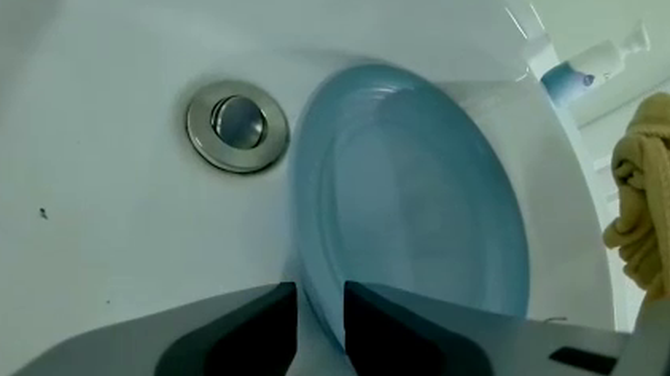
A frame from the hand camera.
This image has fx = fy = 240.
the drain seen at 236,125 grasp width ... 6.0 cm
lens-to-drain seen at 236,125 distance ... 13.6 cm
